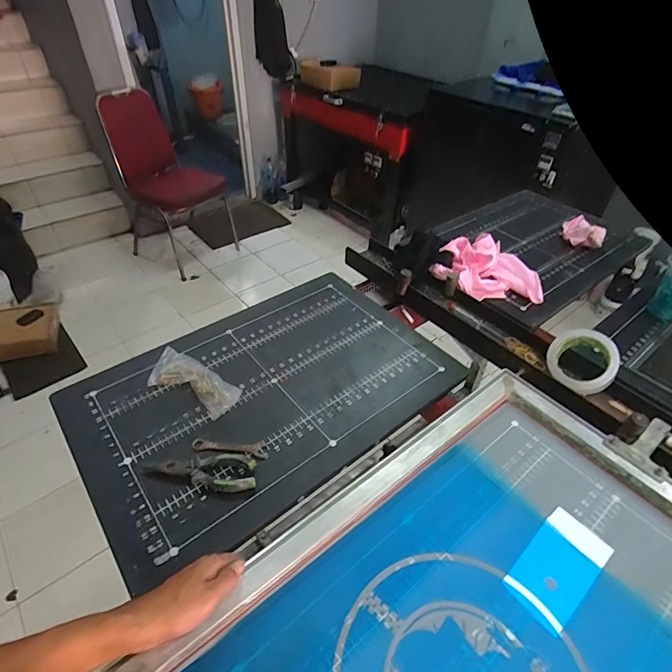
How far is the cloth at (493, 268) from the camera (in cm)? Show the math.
Edges: (441, 247), (542, 303)
Real span across the view ≈ 25.9 cm
Apparent span = √((542 - 441)² + (303 - 247)²) = 115 px
Focal length ≈ 420 px
Distance = focal length × real span / apparent span = 420 × 25.9 / 115 = 94.6 cm
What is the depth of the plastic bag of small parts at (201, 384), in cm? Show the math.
Edges: (155, 364), (234, 405)
Real span across the view ≈ 14.8 cm
Apparent span = √((234 - 155)² + (405 - 364)²) = 89 px
Distance = focal length × real span / apparent span = 420 × 14.8 / 89 = 69.8 cm
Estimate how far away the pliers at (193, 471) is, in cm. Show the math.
Edges: (142, 467), (256, 467)
Real span across the view ≈ 15.5 cm
Apparent span = 256 - 142 = 114 px
Distance = focal length × real span / apparent span = 420 × 15.5 / 114 = 57.1 cm
